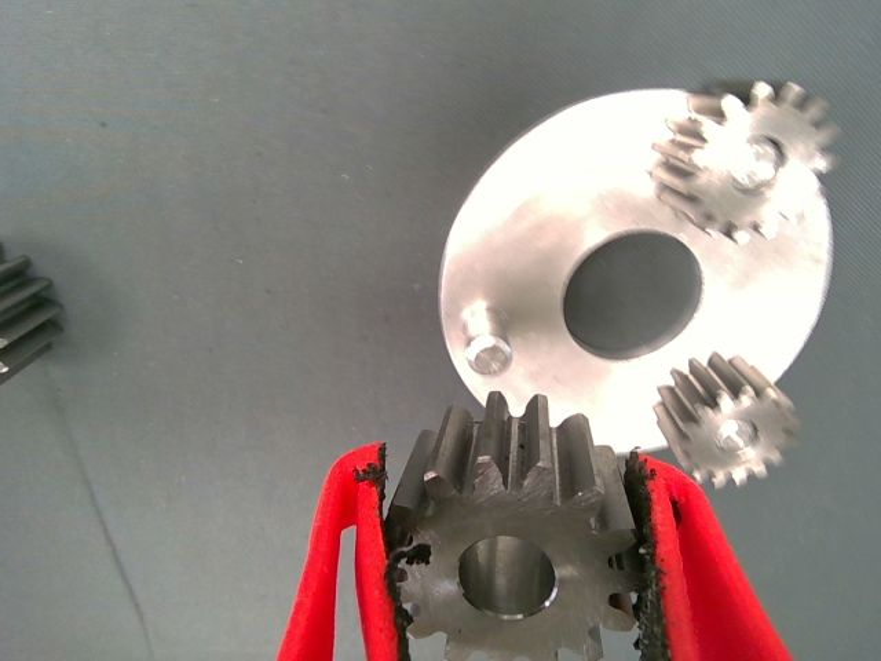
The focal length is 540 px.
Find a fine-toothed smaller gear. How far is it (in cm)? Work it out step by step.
Pixel: (726, 420)
Edges: (674, 370), (766, 463)
Size in the image = √((766 − 674)² + (463 − 370)²) = 131 px
Real size ≈ 4.5 cm
Distance from the camera = focal length × real size ÷ size in the image = 540 × 4.5 ÷ 131 = 18.5 cm
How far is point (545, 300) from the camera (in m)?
0.195
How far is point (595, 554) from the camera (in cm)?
8.0
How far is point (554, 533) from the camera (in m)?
0.080
